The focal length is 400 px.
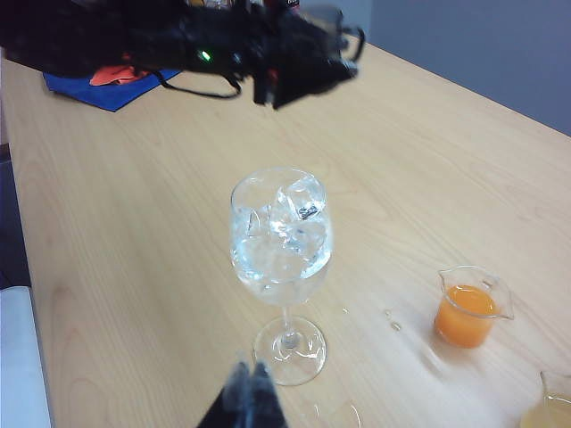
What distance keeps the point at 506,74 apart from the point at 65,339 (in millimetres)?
1880

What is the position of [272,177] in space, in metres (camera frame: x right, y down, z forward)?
(-0.013, -0.025, 0.289)

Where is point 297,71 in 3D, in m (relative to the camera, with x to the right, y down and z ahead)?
(0.006, -0.122, 0.353)

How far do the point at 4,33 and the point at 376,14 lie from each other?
246.7 centimetres

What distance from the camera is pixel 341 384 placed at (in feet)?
1.245

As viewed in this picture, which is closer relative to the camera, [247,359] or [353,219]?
[247,359]

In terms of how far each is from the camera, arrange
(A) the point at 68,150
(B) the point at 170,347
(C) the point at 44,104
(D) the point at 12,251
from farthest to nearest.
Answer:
(C) the point at 44,104 > (A) the point at 68,150 > (D) the point at 12,251 > (B) the point at 170,347

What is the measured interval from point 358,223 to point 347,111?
29.9 cm

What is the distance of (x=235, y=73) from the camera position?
14.10 inches

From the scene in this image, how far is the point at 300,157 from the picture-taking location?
25.71 inches

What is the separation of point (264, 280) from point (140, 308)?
0.228 m

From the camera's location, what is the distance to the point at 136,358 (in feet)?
1.336

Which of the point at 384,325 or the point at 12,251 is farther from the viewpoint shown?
the point at 12,251

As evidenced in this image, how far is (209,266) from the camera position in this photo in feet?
1.615

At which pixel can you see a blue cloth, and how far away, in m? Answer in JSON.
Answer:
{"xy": [108, 87], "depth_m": 0.851}

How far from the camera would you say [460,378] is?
0.379 metres

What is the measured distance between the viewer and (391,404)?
1.197ft

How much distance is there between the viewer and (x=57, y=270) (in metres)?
0.497
